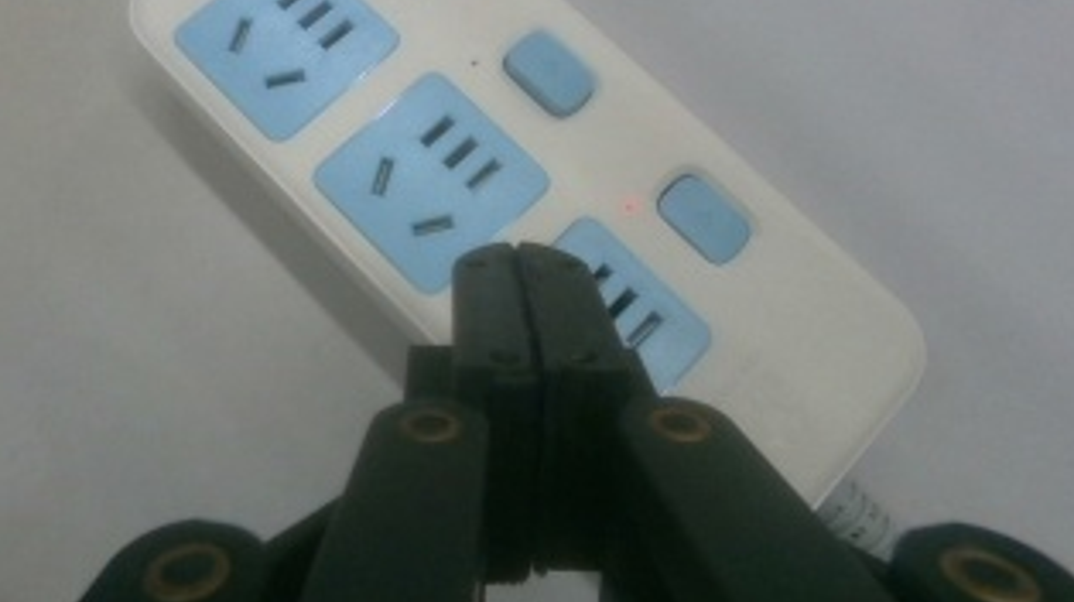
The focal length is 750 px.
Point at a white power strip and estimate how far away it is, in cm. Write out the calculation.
Pixel: (528, 169)
Edge pixels: (404, 326), (639, 69)
Apparent size = sqrt((639 - 404)**2 + (326 - 69)**2) = 348 px
True size ~ 7.1 cm
Depth = focal length * true size / apparent size = 750 * 7.1 / 348 = 15.3 cm
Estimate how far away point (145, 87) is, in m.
0.178
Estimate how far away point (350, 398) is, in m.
0.162
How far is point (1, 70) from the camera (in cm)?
17.7
